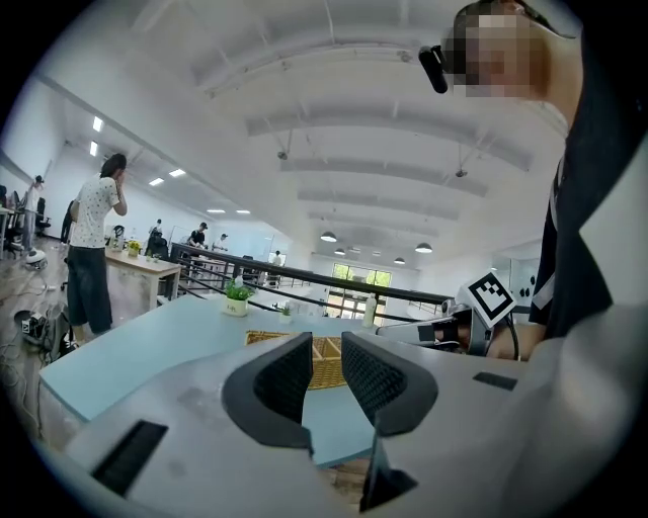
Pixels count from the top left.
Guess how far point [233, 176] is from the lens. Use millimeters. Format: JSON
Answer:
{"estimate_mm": 2582}
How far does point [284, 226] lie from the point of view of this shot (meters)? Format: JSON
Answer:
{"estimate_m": 5.022}
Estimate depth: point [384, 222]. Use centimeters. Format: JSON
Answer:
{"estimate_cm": 530.8}
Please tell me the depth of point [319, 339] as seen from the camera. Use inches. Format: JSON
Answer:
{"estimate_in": 17.4}
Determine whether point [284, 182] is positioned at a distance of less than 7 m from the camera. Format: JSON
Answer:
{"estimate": true}
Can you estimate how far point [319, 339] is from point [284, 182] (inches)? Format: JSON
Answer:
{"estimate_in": 191.2}
